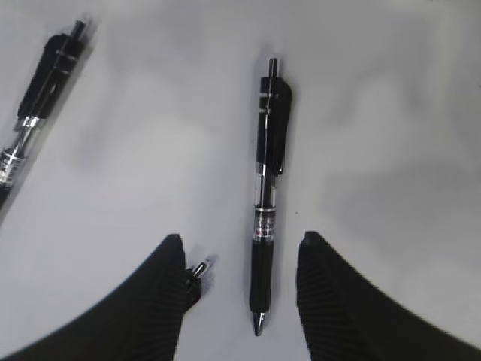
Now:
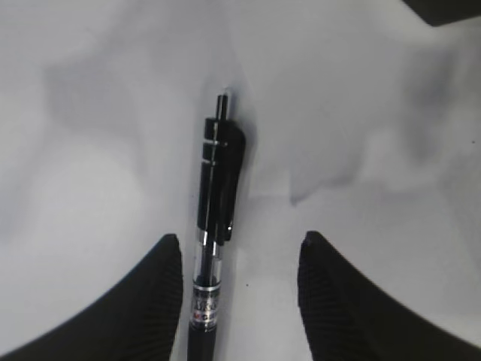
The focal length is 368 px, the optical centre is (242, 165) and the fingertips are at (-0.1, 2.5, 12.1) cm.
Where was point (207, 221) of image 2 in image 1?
[265, 156]
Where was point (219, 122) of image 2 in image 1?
[272, 79]
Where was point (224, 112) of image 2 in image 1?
[275, 71]
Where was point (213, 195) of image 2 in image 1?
[268, 136]
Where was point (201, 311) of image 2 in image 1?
[261, 228]
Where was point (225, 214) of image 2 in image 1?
[278, 154]
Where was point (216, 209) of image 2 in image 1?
[270, 148]
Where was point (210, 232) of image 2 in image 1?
[267, 165]
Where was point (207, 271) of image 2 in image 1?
[266, 196]
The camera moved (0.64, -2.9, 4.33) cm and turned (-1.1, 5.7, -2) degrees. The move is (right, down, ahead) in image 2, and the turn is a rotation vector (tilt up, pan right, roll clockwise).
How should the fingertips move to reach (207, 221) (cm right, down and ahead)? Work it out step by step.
In image 1: (265, 156)
Lens distortion: small
Corrected for the turn = (265, 156) rotated by (1.1, -5.7, 2) degrees = (229, 149)
Disparity in y = 149 - 221 = -72 px
Pixels from centre = 149 - 165 = -16 px
Depth = (focal length * move down - pixels from centre * move ahead) / disparity = (368 * (-2.9) - (-16) * 4.33) / (-72) = (-1067.2 - (-69.28)) / (-72) = -997.92 / (-72) = 13.9 cm
Right of the camera = (x - centre x) * depth / focal length = (207 - 242) * 13.9 / 368 = -1.3 cm
Down from the camera = (y - centre y) * depth / focal length = (221 - 165) * 13.9 / 368 = 2.1 cm
From the fingertips = (right, down, depth) - fingertips = (-1.3, 2.1, 13.9) - (-0.1, 2.5, 12.1) = (-1.2, -0.4, 1.8) cm
Between the fingers? no
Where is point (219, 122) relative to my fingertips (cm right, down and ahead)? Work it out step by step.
In image 1: (272, 79)
Lens distortion: small
Corrected for the turn = (272, 79) rotated by (1.1, -5.7, 2) degrees = (238, 72)
Disparity in y = 72 - 122 = -50 px
Pixels from centre = 72 - 165 = -93 px
Depth = (focal length * move down - pixels from centre * move ahead) / disparity = (368 * (-2.9) - (-93) * 4.33) / (-50) = (-1067.2 - (-402.69)) / (-50) = -664.51 / (-50) = 13.3 cm
Right of the camera = (x - centre x) * depth / focal length = (219 - 242) * 13.3 / 368 = -0.8 cm
Down from the camera = (y - centre y) * depth / focal length = (122 - 165) * 13.3 / 368 = -1.6 cm
From the fingertips = (right, down, depth) - fingertips = (-0.8, -1.6, 13.3) - (-0.1, 2.5, 12.1) = (-0.7, -4.1, 1.2) cm
Between the fingers? no
